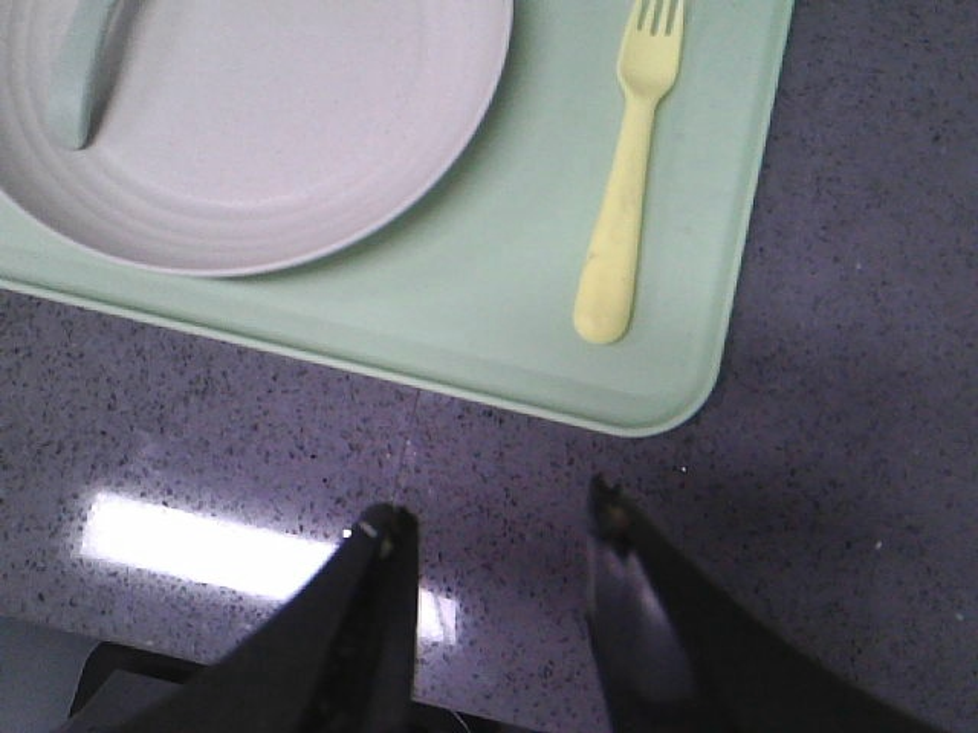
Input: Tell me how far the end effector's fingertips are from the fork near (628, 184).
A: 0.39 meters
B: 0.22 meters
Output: B
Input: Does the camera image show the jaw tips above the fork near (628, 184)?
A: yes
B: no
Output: B
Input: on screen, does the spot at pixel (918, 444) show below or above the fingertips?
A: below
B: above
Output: B
